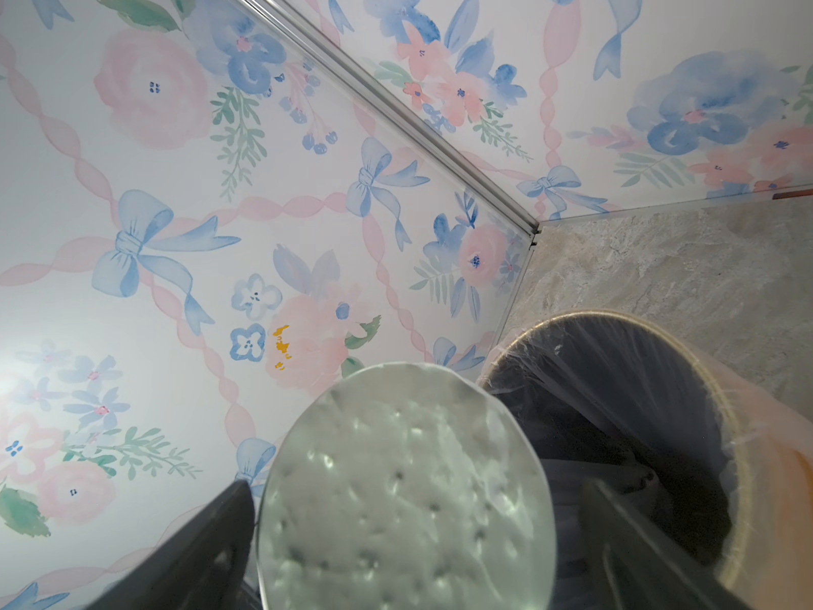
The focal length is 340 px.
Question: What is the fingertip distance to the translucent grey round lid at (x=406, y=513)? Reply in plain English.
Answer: The distance from the fingertips to the translucent grey round lid at (x=406, y=513) is 0.7 centimetres.

